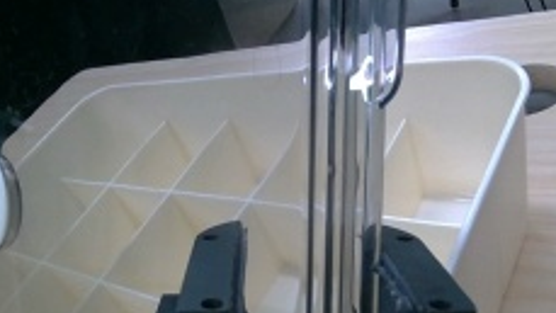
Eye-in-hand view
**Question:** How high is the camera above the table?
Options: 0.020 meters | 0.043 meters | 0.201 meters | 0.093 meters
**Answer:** 0.201 meters

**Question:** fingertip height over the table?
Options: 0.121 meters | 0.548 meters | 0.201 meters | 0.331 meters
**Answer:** 0.121 meters

